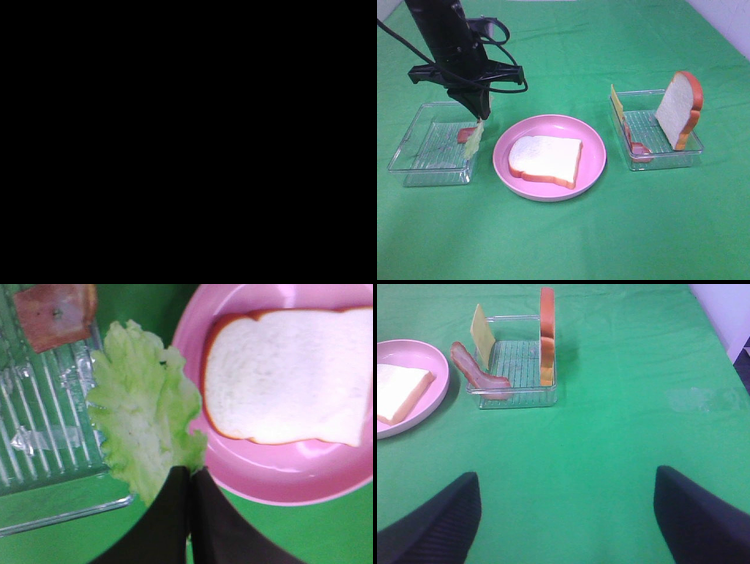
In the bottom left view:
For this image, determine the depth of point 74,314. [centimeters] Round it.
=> about 21 centimeters
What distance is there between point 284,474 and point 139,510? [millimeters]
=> about 129 millimeters
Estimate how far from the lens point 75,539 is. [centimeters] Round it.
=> about 27 centimeters
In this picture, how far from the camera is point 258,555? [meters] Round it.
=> about 0.06 meters
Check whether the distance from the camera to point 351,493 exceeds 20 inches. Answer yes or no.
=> no
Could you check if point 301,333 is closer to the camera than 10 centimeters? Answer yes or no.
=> no
